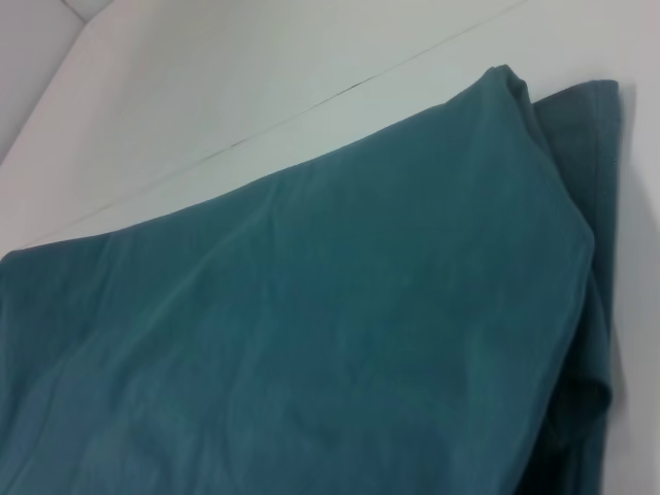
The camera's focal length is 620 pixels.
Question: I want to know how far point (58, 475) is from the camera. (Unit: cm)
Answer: 35.6 cm.

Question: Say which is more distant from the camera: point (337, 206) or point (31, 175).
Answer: Point (31, 175).

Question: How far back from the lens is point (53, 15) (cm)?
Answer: 112.9 cm.

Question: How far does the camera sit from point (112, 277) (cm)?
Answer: 46.2 cm.

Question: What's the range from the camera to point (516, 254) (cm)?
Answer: 25.9 cm.

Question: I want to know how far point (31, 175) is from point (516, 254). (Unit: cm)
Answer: 78.0 cm.

